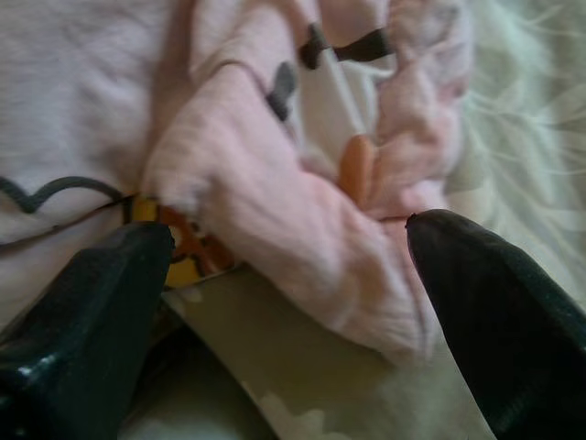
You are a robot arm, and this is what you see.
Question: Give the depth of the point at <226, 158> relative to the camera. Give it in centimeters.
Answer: 10.1 centimeters

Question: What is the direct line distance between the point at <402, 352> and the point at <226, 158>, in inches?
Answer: 3.7 inches

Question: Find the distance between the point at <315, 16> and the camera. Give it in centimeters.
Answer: 13.8 centimeters

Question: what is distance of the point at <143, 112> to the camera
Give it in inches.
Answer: 5.5 inches

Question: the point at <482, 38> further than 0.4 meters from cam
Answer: no

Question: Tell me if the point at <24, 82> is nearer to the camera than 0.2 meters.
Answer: yes

